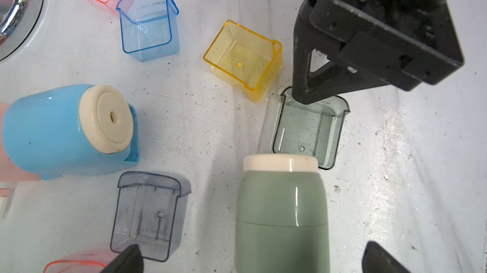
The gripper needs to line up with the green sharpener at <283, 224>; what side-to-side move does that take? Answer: Right: 2.1 centimetres
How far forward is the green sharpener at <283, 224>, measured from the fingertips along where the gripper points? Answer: About 2.6 centimetres
